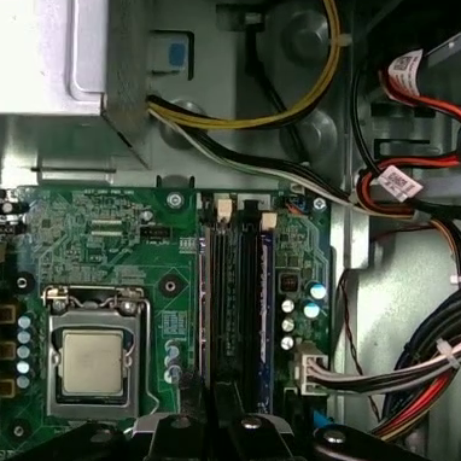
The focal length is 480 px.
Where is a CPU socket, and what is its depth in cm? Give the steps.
Position in the image: (99, 344)
Edge pixels: (48, 352), (147, 352)
Apparent size = 147 - 48 = 99 px
True size ≈ 4.9 cm
Distance = focal length * true size / apparent size = 480 * 4.9 / 99 = 23.8 cm
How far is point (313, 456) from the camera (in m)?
0.099
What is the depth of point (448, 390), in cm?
25.7
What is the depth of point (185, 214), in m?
0.241
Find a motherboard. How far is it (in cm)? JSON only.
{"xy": [29, 311], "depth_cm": 24.0}
